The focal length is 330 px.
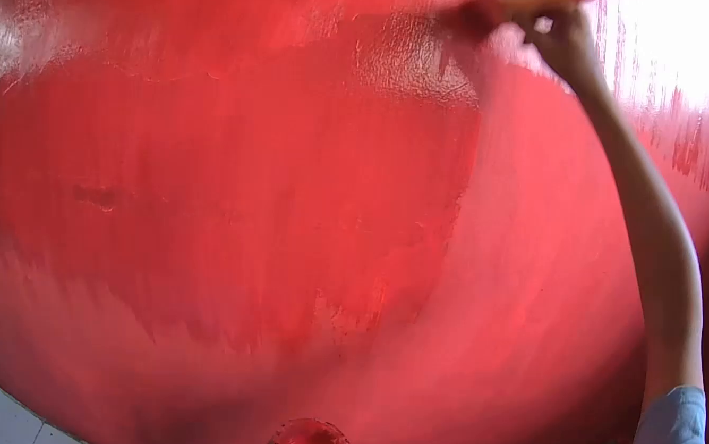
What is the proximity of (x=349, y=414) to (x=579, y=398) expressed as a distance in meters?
0.587

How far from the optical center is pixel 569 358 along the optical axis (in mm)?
522

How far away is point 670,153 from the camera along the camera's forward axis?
0.371m

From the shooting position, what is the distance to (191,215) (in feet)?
1.177

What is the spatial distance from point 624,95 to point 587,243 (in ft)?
0.789

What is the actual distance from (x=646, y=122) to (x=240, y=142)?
23.55 inches

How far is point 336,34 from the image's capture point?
0.305m

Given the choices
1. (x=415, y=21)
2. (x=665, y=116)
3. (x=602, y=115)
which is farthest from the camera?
(x=665, y=116)

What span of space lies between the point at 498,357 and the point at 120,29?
74.2cm

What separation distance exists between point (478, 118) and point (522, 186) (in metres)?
0.109

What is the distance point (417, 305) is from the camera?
16.75 inches

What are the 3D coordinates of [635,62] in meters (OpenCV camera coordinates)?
(0.425, -0.250, 0.315)

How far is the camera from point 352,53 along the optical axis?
0.313 m

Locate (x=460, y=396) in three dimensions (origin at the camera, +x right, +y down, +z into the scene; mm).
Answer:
(189, 317, 513)

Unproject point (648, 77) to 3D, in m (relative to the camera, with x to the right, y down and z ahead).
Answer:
(0.466, -0.237, 0.325)

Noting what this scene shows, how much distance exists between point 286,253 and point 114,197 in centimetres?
24.3

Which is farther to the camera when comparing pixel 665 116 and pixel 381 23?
pixel 665 116

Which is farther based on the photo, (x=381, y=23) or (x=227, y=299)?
(x=227, y=299)

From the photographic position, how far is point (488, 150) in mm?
358

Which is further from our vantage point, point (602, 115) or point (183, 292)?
point (183, 292)

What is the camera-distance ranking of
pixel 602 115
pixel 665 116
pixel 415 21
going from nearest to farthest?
pixel 602 115, pixel 415 21, pixel 665 116

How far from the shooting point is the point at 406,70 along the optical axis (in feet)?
1.054

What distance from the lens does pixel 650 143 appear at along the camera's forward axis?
36.4 cm
